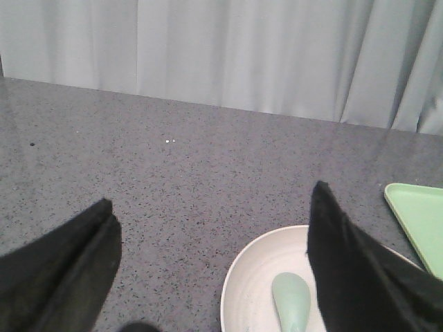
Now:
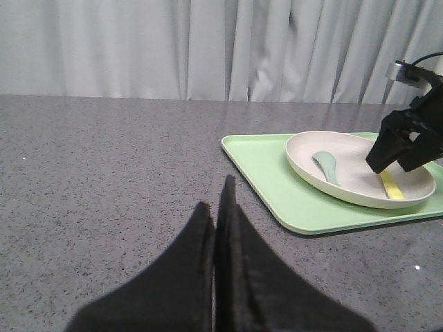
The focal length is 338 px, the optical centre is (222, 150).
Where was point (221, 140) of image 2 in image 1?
[383, 186]
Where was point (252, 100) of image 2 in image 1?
[422, 132]
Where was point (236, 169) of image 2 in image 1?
[402, 232]
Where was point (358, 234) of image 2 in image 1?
out of view
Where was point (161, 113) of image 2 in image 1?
[312, 137]
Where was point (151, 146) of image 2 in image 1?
[300, 180]
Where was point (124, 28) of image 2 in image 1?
[289, 43]
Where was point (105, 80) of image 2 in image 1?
[259, 94]
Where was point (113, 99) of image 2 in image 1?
[264, 114]
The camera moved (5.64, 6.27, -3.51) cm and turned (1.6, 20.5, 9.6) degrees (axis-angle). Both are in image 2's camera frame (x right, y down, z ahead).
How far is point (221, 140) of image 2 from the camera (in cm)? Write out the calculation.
Same point in image 1: (383, 186)
Lens distortion: small
Corrected for the turn = (383, 186) rotated by (-1.6, -20.5, -9.6) degrees = (256, 176)
Disparity in y = 176 - 140 = 36 px
Pixels from centre = 176 - 150 = 26 px
Depth = (focal length × move down - pixels from centre × move ahead) / disparity = (338 × 6.27 - 26 × (-3.51)) / 36 = (2119.26 - (-91.26)) / 36 = 2210.52 / 36 = 61.4 cm
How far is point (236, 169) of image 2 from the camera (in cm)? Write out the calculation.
Same point in image 1: (402, 232)
Lens distortion: small
Corrected for the turn = (402, 232) rotated by (-1.6, -20.5, -9.6) degrees = (278, 214)
Disparity in y = 214 - 169 = 45 px
Pixels from centre = 214 - 150 = 64 px
Depth = (focal length × move down - pixels from centre × move ahead) / disparity = (338 × 6.27 - 64 × (-3.51)) / 45 = (2119.26 - (-224.64)) / 45 = 2343.9 / 45 = 52.1 cm
